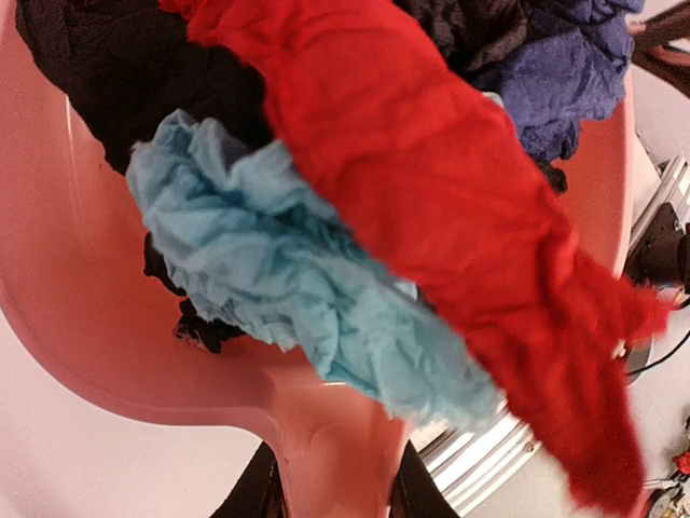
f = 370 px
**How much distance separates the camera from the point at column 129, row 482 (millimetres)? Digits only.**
292

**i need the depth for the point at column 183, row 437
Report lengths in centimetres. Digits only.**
30.4

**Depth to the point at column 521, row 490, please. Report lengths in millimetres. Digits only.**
319

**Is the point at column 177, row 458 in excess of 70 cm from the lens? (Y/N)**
N.

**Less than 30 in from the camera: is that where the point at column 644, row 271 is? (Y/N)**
Y.

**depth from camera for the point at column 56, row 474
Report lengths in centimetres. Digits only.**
28.2

